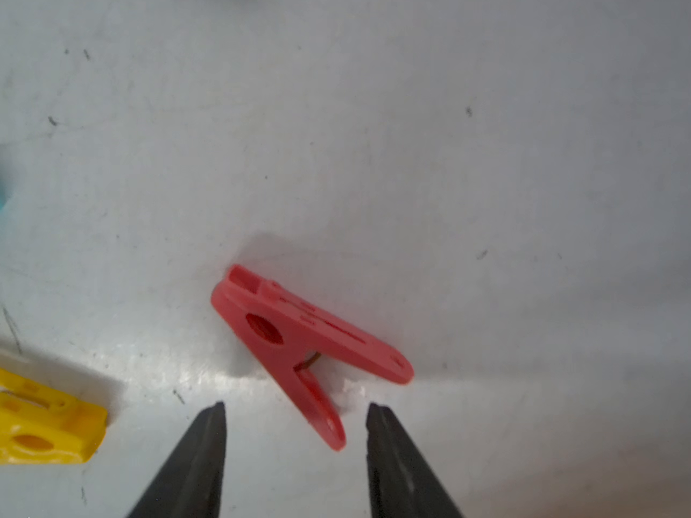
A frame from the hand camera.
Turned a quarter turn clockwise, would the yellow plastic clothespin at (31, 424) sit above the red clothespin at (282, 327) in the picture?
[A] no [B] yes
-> B
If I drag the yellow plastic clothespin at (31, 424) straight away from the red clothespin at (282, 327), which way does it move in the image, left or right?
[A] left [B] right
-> A
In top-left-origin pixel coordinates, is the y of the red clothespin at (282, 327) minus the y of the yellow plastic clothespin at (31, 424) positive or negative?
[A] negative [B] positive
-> A
